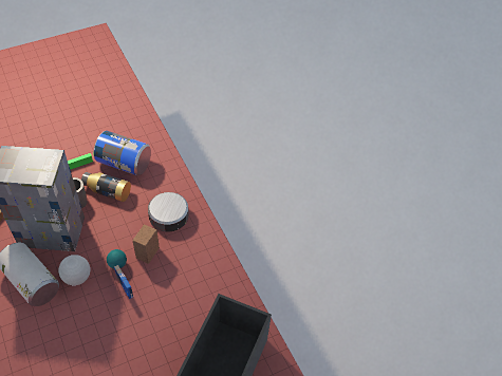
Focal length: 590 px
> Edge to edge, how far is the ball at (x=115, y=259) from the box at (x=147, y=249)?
1.8 cm
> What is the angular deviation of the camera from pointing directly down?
39°
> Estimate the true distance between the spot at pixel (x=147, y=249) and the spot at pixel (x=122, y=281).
7.9 cm
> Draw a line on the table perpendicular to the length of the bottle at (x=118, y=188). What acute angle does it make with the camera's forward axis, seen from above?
19°
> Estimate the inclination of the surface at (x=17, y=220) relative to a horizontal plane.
90°
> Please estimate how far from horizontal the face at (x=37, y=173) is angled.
0°
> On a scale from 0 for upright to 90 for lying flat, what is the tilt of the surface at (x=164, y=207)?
90°
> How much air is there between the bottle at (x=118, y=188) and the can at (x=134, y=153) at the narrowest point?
2.7 cm
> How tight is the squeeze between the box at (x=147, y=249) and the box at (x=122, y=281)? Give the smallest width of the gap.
4.8 cm
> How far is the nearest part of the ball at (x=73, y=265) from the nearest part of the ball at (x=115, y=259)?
3.4 cm
